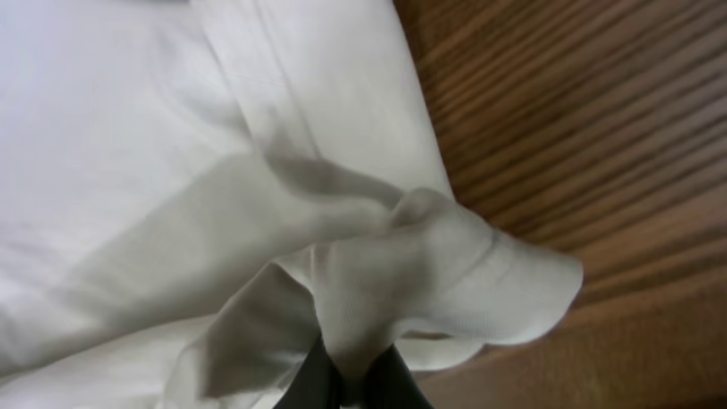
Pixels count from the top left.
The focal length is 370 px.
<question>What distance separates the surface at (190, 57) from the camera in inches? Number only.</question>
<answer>6.4</answer>
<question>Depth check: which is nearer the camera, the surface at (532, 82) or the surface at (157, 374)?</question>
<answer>surface at (532, 82)</answer>
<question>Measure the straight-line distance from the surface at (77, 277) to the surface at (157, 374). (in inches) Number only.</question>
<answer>3.4</answer>
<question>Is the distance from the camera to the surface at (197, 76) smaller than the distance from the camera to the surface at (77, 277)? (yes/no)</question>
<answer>yes</answer>
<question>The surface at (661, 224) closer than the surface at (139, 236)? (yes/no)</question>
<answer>yes</answer>
